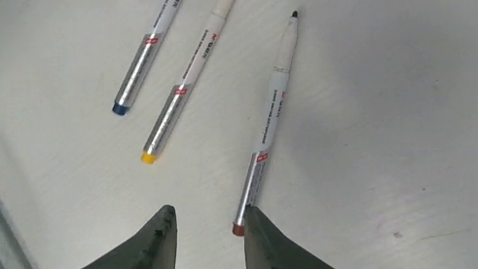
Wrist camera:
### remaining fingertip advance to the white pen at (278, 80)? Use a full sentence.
The approach-axis offset between the TCP and the white pen at (278, 80) is 9.1 cm.

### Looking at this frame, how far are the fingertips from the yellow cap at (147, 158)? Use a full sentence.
From the end effector fingertips to the yellow cap at (147, 158) it is 10.6 cm.

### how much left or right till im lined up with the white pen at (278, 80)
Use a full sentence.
In the left-right direction, the white pen at (278, 80) is displaced from the claw by 3.7 cm right.

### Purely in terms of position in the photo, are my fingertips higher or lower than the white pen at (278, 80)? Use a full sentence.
In the photo, the fingertips appear lower than the white pen at (278, 80).

